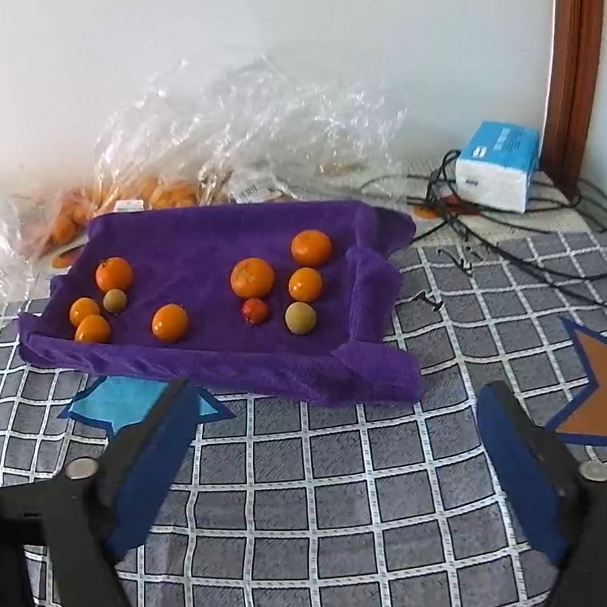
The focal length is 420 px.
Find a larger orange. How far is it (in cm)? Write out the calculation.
Pixel: (253, 276)
Opposite edges: (230, 278), (274, 278)
Size in the image = 274 − 230 = 44 px
Actual size ≈ 4.1 cm
Distance = focal length × actual size / size in the image = 420 × 4.1 / 44 = 39.1 cm
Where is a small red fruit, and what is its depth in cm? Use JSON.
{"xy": [253, 309], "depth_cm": 36.0}
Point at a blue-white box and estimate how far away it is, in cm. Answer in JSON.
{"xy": [496, 163], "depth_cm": 44.3}
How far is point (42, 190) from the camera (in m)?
0.510
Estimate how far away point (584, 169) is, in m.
0.554
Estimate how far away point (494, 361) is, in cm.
31.7
